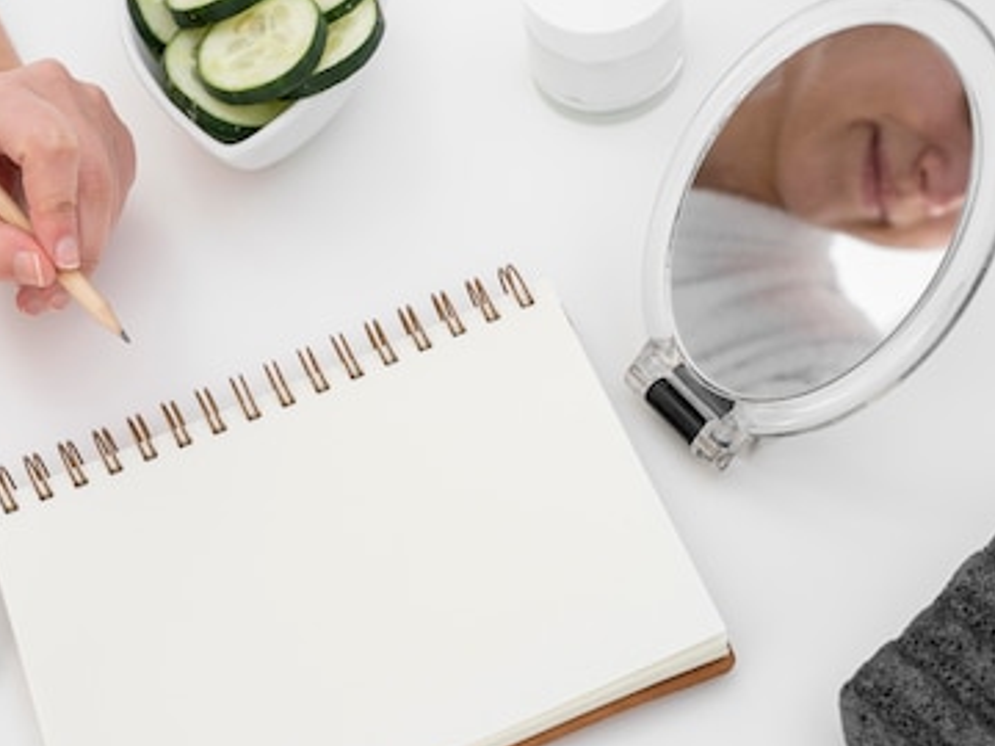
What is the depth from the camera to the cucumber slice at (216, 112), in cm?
78.9
